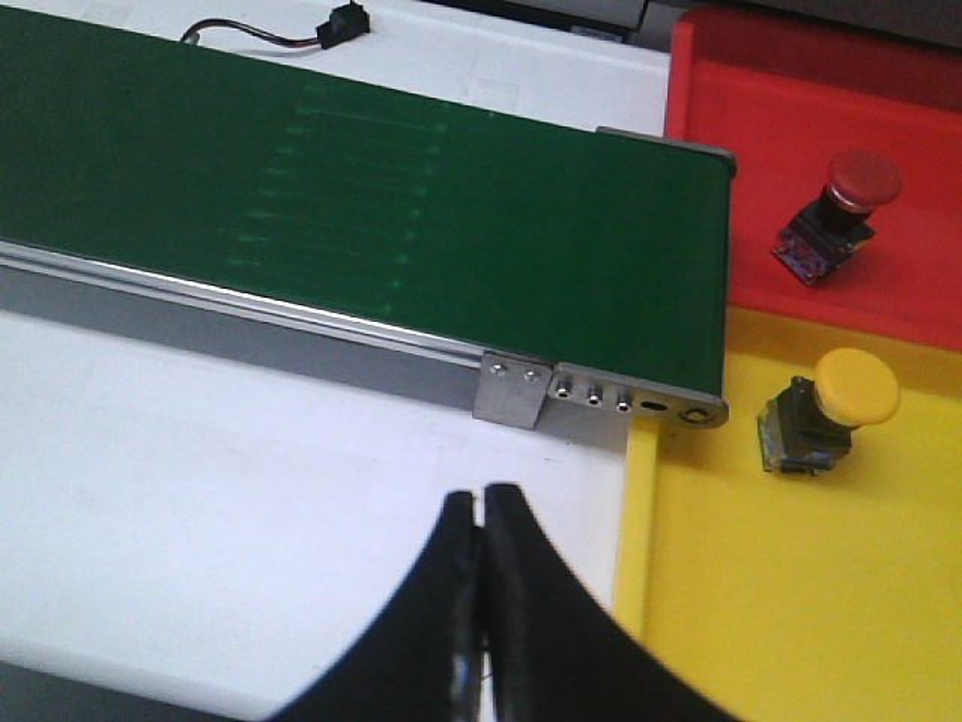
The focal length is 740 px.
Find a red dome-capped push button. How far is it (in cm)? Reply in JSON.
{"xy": [863, 176], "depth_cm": 39.4}
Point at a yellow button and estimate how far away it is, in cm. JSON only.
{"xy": [857, 387], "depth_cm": 33.2}
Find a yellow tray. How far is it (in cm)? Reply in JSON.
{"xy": [800, 597], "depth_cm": 35.8}
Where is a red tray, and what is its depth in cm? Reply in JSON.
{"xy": [779, 91], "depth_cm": 54.1}
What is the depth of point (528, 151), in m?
0.397
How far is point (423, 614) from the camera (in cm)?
7.8
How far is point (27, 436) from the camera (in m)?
0.371
